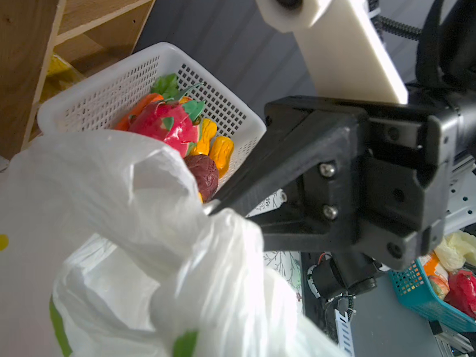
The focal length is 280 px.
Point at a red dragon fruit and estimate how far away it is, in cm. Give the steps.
Pixel: (165, 123)
Endpoints: (141, 111), (198, 138)
Apparent span = √((198 − 141)² + (138 − 111)²) = 63 px
Real span ≈ 9.7 cm
Depth = focal length × real span ÷ apparent span = 280 × 9.7 ÷ 63 = 43.1 cm
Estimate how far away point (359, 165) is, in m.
0.13
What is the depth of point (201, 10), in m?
0.56
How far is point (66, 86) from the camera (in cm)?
41.0
